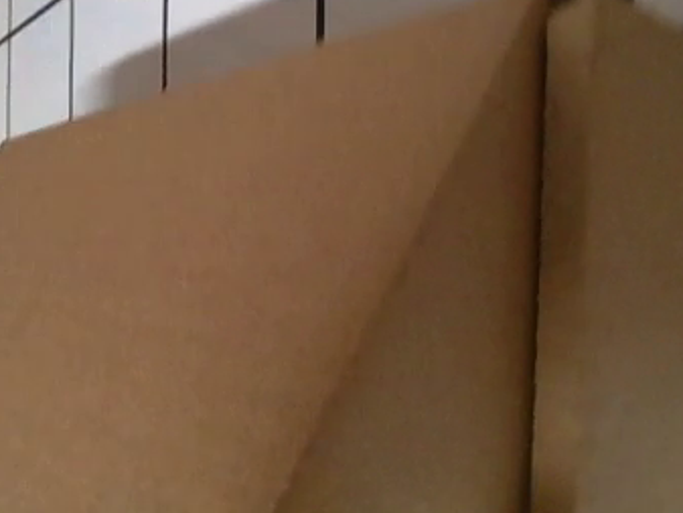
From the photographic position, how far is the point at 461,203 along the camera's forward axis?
0.400ft

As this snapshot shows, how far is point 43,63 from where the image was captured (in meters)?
0.43

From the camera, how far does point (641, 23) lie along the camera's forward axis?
0.447 feet

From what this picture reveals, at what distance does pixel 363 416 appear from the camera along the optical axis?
11.2cm

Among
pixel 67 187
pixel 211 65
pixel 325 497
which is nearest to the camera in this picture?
pixel 325 497

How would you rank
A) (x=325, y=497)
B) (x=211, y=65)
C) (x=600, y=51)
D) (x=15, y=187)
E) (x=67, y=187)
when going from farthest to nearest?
(x=211, y=65)
(x=15, y=187)
(x=67, y=187)
(x=600, y=51)
(x=325, y=497)

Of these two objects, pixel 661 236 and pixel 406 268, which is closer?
pixel 406 268

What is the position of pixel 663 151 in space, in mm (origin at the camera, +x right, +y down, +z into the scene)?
(53, -18, 141)

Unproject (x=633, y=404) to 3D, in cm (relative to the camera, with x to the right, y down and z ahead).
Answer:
(4.8, 2.4, 13.7)

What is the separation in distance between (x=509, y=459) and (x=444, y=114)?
5.5 cm

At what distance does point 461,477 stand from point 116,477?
0.06 metres

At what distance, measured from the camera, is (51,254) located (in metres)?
0.21

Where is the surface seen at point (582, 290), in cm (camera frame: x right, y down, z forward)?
(3.6, 0.5, 12.7)

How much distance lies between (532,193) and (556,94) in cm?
1.6

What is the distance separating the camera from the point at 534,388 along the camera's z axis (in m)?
0.13

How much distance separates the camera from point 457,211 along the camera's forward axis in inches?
4.78

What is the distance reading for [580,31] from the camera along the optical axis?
0.13 metres

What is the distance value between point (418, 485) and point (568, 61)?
6.9cm

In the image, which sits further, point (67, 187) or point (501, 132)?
point (67, 187)

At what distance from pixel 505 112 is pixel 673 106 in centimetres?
3.5

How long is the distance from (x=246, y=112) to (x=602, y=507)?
10.5 centimetres

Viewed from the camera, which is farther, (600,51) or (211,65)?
(211,65)

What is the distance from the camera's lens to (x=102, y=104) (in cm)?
37.2
